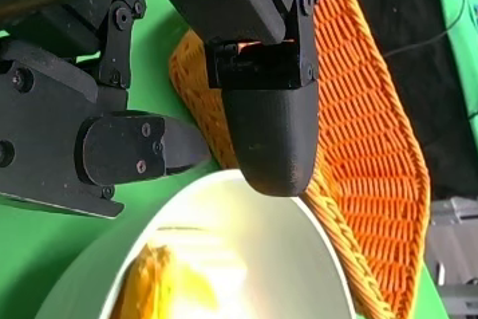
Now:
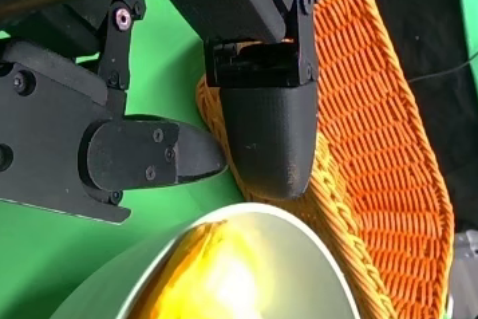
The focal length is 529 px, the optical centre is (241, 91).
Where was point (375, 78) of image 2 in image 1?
[347, 47]
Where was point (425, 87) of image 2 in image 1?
[404, 58]
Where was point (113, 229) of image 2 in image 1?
hidden
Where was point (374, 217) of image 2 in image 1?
[353, 184]
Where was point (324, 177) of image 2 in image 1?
hidden
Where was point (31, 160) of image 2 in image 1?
on the gripper
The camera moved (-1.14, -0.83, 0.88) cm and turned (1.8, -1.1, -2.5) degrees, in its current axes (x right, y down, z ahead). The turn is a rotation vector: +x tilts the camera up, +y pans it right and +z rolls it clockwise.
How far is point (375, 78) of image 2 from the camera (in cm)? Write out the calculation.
In image 1: (347, 47)
Lens distortion: small
Without the rotation = (347, 47) rotated by (-1.8, 1.1, 2.5) degrees = (359, 68)
Disparity in x = 359 - 375 = -16 px
Pixels from centre = 359 - 241 = 118 px
Depth = (focal length * move right - pixels from centre * move ahead) / disparity = (529 * (-1.14) - 118 * 0.88) / (-16) = (-603.06 - 103.84) / (-16) = -706.9 / (-16) = 44.2 cm
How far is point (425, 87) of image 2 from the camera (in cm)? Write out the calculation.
In image 1: (404, 58)
Lens distortion: small
Without the rotation = (404, 58) rotated by (-1.8, 1.1, 2.5) degrees = (416, 82)
Disparity in x = 416 - 425 = -9 px, too small to triangulate
Depth by eye ≈ 90.2 cm
